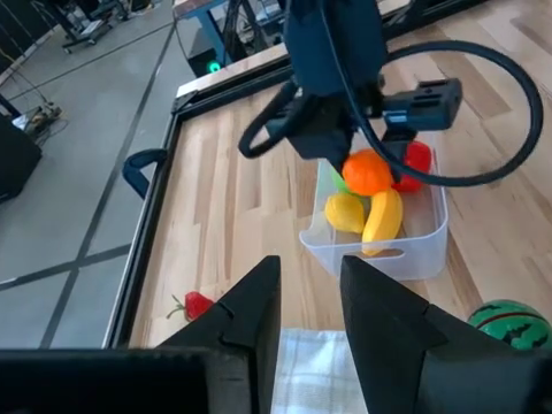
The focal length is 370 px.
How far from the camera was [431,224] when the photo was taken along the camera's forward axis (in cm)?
40.7

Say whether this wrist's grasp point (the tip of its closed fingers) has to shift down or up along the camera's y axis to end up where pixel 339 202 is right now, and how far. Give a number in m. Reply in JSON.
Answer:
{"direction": "up", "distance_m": 0.025}

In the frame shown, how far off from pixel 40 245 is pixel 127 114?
4.690 feet

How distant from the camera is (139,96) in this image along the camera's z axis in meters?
3.52

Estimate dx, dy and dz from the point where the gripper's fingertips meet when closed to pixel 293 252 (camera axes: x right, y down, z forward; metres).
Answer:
(0.010, 0.036, 0.351)

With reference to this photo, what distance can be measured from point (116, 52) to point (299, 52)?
17.768ft

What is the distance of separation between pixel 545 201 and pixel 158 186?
56.5 cm

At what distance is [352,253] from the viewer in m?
0.36

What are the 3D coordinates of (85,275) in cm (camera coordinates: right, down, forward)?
(-104.5, 37.6, 205.1)

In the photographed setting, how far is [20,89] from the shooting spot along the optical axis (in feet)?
15.66

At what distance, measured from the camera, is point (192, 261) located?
1.710 ft

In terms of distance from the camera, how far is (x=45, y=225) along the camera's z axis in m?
2.61

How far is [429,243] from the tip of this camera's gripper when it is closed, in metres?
0.25

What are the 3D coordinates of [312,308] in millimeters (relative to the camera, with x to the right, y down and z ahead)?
(39, 109, 399)

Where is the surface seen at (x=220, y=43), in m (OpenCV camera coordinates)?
(-0.271, -0.797, 1.816)

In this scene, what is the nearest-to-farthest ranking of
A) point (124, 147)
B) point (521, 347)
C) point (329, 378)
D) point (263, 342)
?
point (263, 342) < point (521, 347) < point (329, 378) < point (124, 147)

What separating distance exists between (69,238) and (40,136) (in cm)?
210.5

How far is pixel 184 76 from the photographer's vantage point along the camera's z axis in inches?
134.55

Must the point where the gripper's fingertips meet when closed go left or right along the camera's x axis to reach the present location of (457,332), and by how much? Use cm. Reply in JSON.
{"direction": "right", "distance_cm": 1.9}

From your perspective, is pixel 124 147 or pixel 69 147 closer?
pixel 124 147

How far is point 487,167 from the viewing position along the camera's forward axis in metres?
0.43

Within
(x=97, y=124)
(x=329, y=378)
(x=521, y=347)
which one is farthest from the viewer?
(x=97, y=124)

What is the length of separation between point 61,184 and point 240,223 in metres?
2.92

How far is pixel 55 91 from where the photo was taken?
4.74m

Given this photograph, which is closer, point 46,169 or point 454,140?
point 454,140

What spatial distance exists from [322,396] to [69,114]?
14.683 feet

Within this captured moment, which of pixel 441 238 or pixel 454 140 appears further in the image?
pixel 454 140
